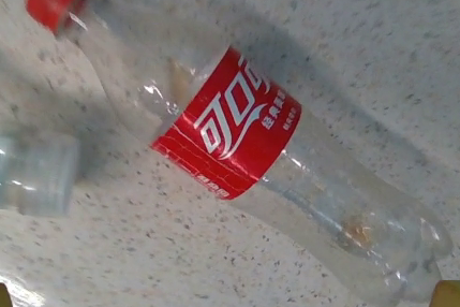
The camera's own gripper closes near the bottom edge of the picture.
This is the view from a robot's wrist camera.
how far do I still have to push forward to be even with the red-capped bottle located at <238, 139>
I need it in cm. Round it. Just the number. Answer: 10
